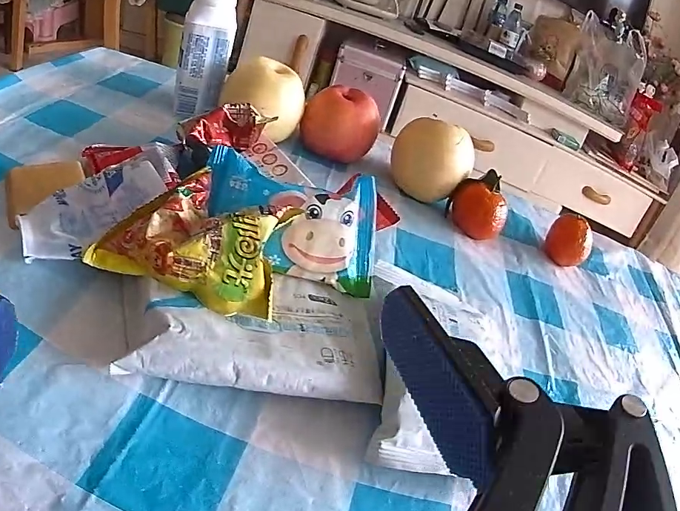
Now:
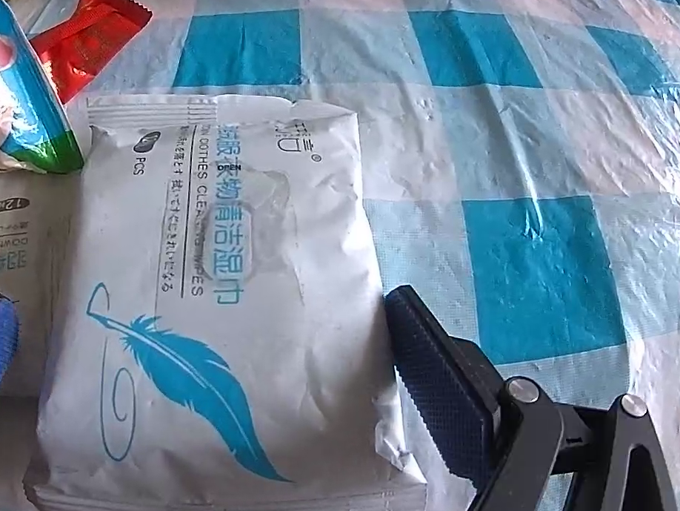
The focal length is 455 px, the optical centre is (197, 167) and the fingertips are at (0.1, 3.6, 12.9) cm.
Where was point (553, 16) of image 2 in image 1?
[577, 293]
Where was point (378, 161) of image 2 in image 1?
[491, 341]
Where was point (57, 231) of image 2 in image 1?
[361, 325]
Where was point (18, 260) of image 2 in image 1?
[344, 334]
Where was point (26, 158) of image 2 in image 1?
[342, 280]
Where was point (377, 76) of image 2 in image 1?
[492, 301]
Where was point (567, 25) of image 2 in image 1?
[583, 300]
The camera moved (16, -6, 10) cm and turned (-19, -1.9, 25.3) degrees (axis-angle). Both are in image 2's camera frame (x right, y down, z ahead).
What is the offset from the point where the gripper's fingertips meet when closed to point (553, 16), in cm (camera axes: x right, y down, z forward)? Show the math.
Same point in image 1: (577, 293)
Lens distortion: too large to triangulate
Depth: about 18.2 cm
Right of the camera: about 19.5 cm
Down from the camera: about -8.3 cm
Offset = (right, down, depth) - fingertips = (19.5, -8.3, 18.2) - (0.1, 3.6, 12.9) = (19.4, -11.9, 5.3) cm
Would the fingertips close on that exact spot? no
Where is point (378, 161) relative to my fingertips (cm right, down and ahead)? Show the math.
Same point in image 1: (491, 341)
Lens distortion: too large to triangulate
Depth: about 15.1 cm
Right of the camera: about 6.4 cm
Down from the camera: about -0.2 cm
Offset = (right, down, depth) - fingertips = (6.4, -0.2, 15.1) - (0.1, 3.6, 12.9) = (6.3, -3.8, 2.2) cm
Would the fingertips close on that exact spot? no
